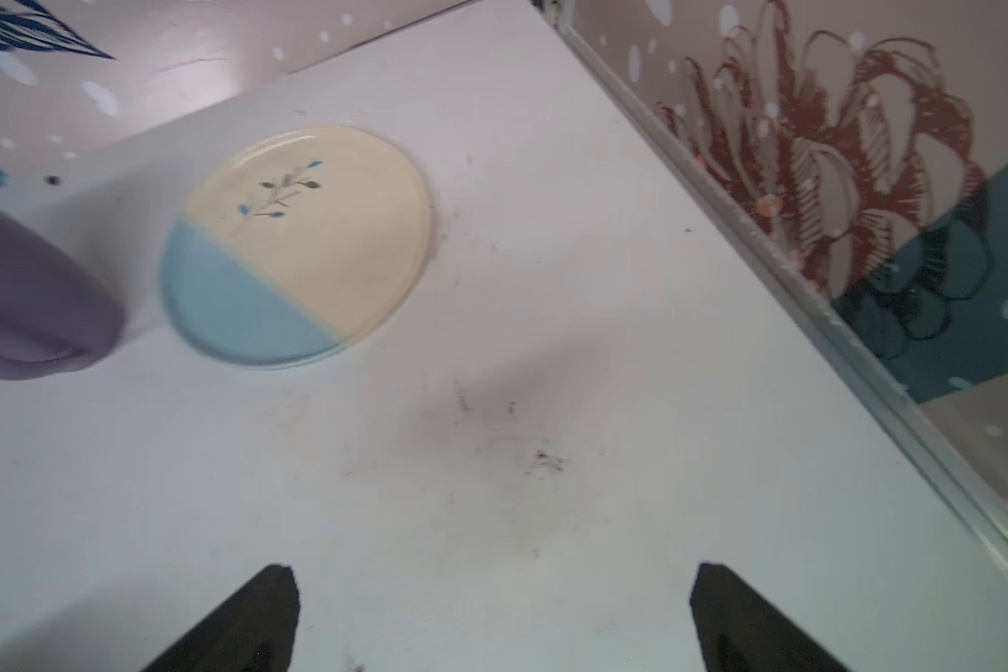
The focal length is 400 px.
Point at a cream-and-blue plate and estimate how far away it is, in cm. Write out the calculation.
Position in the image: (298, 241)
Edges: (184, 337), (409, 161)
Span in pixels = sqrt((409 - 184)**2 + (337 - 161)**2) = 286 px
Real span ~ 21.4 cm
Depth = focal length * real span / span in pixels = 400 * 21.4 / 286 = 29.9 cm
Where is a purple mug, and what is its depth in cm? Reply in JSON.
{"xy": [18, 316], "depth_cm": 23.5}
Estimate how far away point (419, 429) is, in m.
0.260
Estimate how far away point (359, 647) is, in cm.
21.9
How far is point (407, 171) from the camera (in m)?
0.333
